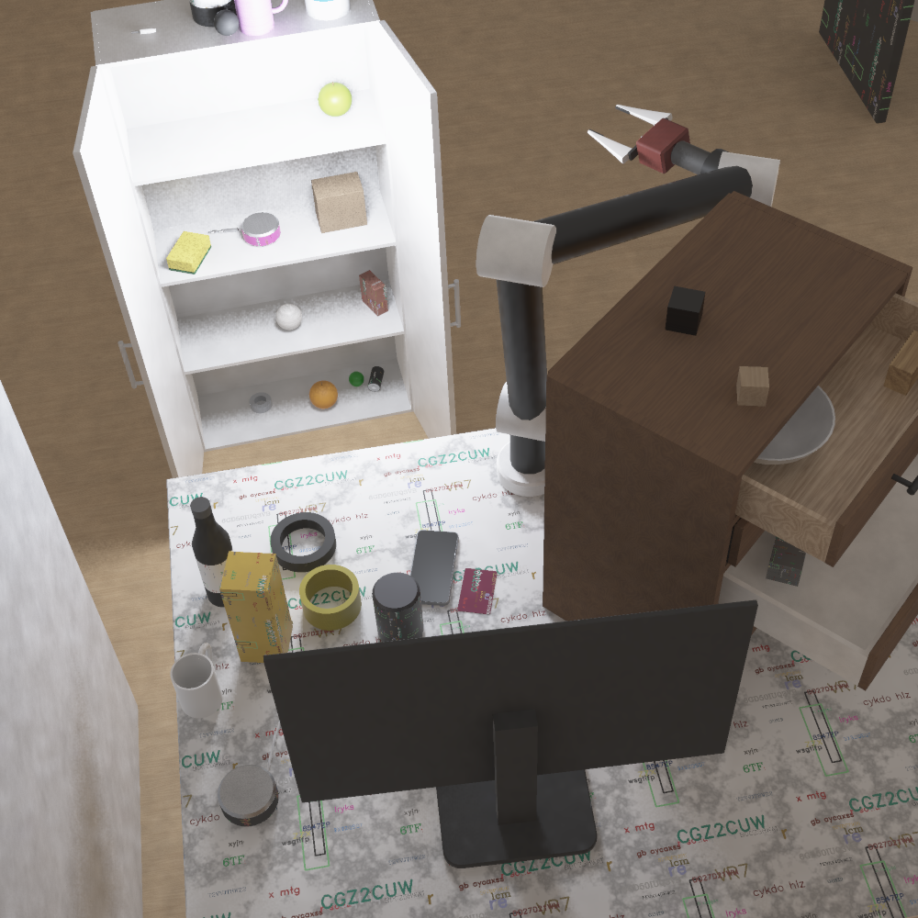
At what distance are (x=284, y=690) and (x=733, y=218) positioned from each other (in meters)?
0.936

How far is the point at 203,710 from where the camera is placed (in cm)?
207.5

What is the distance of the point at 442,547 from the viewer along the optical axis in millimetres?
2273

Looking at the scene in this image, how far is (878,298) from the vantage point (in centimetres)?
186.4

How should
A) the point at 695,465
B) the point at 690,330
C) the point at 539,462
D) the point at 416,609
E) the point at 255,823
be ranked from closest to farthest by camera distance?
the point at 695,465 < the point at 690,330 < the point at 255,823 < the point at 416,609 < the point at 539,462

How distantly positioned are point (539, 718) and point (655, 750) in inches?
8.11

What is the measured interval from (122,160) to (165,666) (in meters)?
1.096

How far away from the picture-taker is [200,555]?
6.953ft

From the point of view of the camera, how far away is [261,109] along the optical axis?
9.610 ft

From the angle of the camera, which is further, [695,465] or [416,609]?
[416,609]

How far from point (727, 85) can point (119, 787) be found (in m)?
2.929

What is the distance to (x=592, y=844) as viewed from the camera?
6.308ft

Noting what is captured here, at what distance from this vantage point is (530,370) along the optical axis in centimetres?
210.0

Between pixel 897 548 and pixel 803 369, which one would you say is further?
pixel 897 548

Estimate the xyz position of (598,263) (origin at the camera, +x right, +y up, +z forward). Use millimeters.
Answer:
(393, 550, 3824)

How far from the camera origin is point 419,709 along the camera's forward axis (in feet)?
5.680

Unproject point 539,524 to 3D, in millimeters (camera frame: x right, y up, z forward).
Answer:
(136, -111, 2307)
